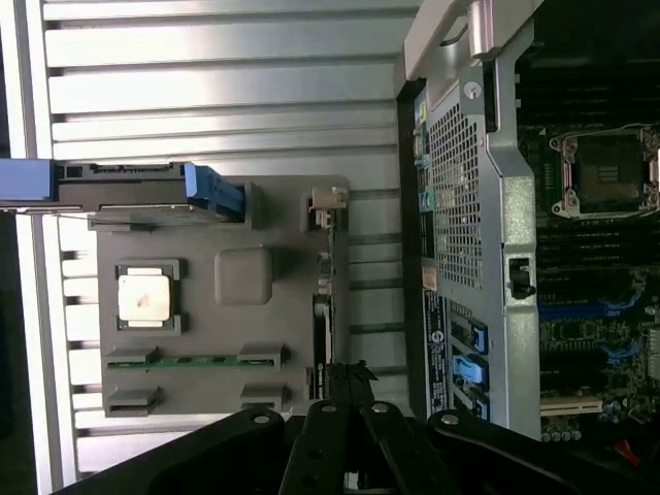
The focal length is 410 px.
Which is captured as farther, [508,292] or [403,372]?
[403,372]

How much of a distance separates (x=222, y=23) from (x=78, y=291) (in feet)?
0.88

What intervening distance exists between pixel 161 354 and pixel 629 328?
41.1 cm

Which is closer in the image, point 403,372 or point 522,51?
point 522,51

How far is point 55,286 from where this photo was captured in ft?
1.17

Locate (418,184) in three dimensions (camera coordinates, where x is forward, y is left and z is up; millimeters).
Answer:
(344, -75, 58)

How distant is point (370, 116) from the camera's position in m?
0.36

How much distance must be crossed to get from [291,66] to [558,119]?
0.23m

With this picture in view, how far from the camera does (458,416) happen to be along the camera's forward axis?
0.10 m

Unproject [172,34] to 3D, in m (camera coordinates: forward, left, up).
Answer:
(0.353, 0.137, 0.191)

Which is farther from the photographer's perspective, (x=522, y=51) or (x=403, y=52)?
(x=403, y=52)

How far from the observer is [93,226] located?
314 mm

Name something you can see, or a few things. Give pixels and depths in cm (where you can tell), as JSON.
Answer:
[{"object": "tray", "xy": [212, 223]}, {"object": "gpu", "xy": [321, 315], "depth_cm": 28.5}]

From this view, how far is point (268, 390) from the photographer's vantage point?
34.7cm

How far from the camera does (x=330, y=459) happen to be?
8.1 cm

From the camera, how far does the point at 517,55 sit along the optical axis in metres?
0.21

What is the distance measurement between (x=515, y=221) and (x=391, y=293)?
7.16 inches

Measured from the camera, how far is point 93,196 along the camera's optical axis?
0.663 feet
